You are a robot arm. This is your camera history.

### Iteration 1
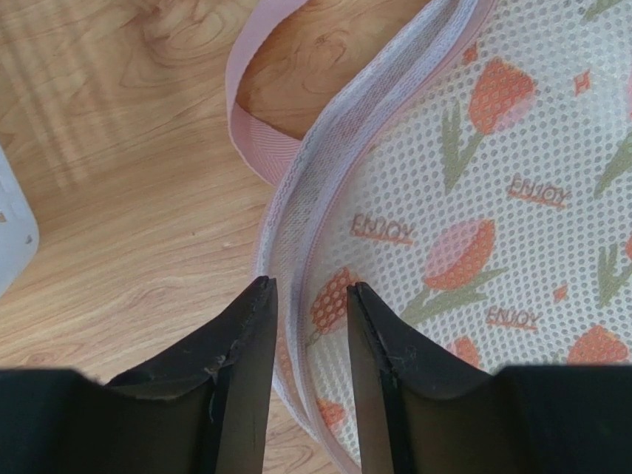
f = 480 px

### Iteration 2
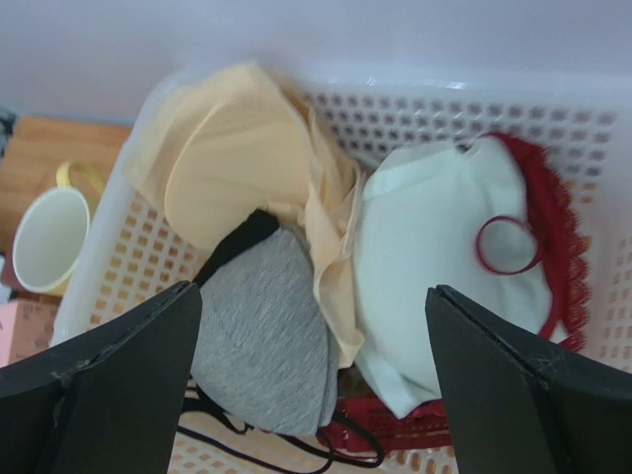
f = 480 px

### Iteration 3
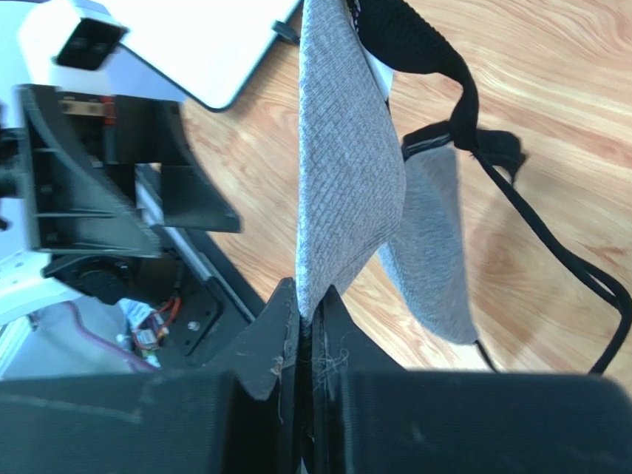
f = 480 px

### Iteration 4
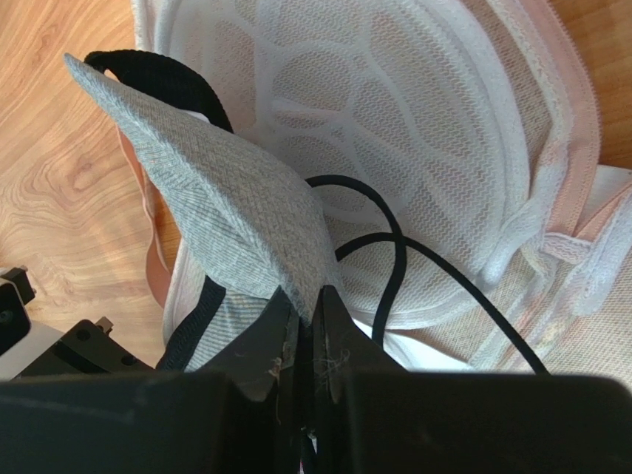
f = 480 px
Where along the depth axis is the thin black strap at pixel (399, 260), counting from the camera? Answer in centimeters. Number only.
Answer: 19.6
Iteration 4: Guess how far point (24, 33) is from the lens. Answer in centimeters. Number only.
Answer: 30.7
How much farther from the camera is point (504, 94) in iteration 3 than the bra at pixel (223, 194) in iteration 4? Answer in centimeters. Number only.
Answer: 26.5
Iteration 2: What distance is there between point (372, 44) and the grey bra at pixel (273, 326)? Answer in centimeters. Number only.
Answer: 16.9
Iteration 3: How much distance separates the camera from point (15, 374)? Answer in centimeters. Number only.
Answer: 76.5
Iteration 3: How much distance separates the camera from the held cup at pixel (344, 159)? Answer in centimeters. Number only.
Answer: 12.3
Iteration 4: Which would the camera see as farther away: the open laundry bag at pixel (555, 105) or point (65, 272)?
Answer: point (65, 272)
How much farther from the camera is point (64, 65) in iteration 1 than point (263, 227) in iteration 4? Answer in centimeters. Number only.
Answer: 5.6
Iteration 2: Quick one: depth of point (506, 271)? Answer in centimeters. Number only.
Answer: 25.6
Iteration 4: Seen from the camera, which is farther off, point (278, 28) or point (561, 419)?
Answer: point (278, 28)
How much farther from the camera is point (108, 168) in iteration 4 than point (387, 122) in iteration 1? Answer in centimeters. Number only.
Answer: 16.5
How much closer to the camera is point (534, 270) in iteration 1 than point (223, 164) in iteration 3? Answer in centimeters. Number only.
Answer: 43.1
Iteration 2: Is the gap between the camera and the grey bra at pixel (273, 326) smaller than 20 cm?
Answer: nope
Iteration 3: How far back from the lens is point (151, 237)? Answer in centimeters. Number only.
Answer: 27.5
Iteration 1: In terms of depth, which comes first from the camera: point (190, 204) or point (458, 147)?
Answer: point (458, 147)
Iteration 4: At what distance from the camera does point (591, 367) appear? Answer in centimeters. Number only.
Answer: 16.9
